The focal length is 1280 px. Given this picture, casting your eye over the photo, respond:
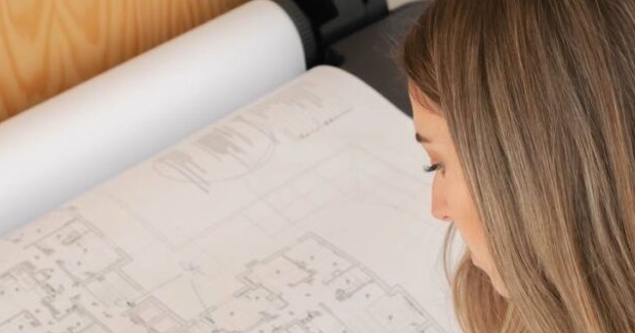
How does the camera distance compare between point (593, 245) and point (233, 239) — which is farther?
point (233, 239)

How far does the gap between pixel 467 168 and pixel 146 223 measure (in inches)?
16.2

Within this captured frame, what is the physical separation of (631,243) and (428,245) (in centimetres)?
36

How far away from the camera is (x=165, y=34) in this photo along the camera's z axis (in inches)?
47.8

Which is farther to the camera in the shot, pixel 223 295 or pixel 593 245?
pixel 223 295

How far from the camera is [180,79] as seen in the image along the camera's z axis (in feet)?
3.66

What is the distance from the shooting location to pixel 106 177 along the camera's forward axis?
109 cm

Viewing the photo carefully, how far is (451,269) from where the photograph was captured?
0.99 meters

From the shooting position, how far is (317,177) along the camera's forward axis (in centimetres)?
107

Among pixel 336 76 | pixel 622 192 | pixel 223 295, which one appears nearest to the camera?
pixel 622 192

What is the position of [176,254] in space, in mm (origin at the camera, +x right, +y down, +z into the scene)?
(-112, 70, 1011)

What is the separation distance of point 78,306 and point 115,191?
121 mm

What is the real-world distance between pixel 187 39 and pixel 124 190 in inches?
6.5

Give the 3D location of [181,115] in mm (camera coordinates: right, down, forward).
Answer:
(-120, -45, 1121)

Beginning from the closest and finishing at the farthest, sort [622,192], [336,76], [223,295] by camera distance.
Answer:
[622,192] → [223,295] → [336,76]

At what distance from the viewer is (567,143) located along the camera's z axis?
2.17 feet

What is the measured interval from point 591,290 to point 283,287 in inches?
13.5

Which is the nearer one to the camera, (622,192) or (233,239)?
(622,192)

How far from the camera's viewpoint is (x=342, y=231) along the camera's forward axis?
3.38 feet

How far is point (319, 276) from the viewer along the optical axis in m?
0.99

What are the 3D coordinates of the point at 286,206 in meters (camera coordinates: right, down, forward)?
(-0.03, 0.03, 1.05)

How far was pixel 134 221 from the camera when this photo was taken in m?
1.03

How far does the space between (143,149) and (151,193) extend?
0.22 feet
